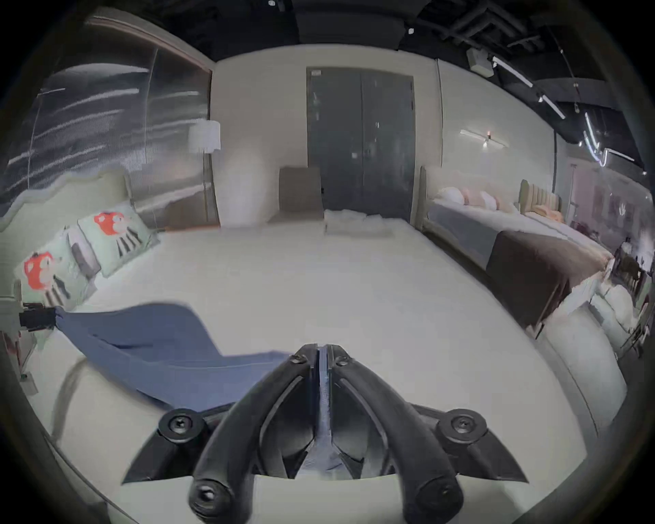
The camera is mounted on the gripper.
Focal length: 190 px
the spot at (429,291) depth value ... 44.4 centimeters
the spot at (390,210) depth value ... 260.3 centimeters
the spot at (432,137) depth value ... 209.2 centimeters
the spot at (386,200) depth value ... 253.2 centimeters
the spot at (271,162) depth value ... 222.5 centimeters
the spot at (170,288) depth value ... 45.4 centimeters
